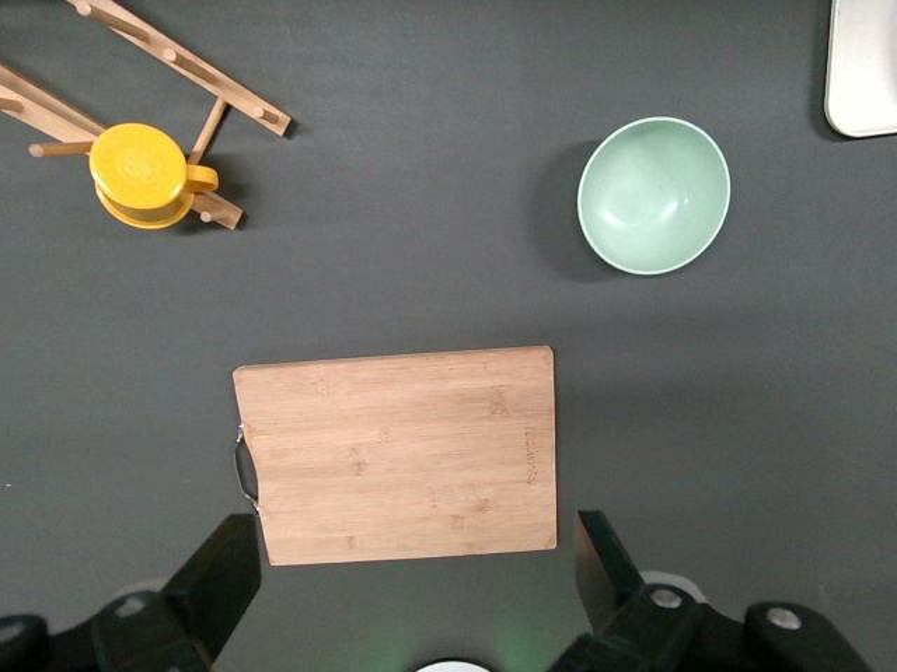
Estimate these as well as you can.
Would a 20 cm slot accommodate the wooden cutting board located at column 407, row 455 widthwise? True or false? false
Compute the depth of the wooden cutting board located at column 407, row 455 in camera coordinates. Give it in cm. about 58.3 cm
